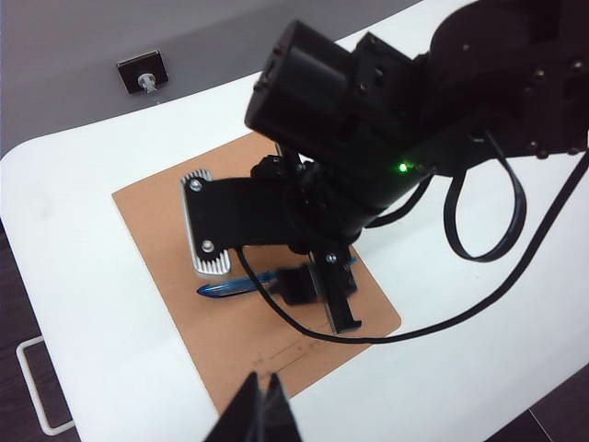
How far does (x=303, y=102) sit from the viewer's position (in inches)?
7.92

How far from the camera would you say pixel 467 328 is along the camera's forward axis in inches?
15.65

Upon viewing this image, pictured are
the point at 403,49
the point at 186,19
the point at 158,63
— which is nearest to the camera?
the point at 403,49

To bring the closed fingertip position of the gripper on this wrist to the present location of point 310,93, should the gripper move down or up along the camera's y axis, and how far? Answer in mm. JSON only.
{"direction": "up", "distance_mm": 99}

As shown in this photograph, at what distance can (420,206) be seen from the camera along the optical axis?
44.5cm

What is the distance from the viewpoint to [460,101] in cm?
18.6

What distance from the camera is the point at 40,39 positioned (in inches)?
28.21

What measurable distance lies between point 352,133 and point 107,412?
31.0cm

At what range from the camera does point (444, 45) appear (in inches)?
7.77

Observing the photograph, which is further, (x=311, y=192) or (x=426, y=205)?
(x=426, y=205)

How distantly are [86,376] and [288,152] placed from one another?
0.259 metres

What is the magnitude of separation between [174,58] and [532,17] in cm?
84.7

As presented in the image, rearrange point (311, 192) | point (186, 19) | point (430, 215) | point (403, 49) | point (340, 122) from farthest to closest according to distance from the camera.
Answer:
point (186, 19)
point (403, 49)
point (430, 215)
point (311, 192)
point (340, 122)

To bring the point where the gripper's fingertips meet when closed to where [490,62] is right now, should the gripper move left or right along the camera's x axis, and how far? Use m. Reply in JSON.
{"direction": "right", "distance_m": 0.086}

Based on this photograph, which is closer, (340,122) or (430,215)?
(340,122)

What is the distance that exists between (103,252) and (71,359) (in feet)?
0.322

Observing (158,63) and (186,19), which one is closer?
(186,19)

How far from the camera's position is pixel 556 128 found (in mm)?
176

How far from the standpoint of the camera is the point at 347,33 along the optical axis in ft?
3.525

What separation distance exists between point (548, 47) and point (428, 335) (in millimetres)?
290

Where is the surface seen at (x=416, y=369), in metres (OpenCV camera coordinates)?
(0.104, 0.134, 0.381)

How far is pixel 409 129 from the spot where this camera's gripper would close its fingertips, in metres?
0.155

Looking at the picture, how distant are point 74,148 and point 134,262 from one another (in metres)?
0.147

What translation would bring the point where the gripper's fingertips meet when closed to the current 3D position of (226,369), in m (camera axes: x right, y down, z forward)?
(-0.057, 0.092, 0.274)

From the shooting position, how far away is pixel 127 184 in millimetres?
431

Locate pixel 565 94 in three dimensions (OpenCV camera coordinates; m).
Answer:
(0.104, -0.050, 0.165)

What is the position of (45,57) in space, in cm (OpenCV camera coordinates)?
(-46.1, -29.6, 75.2)
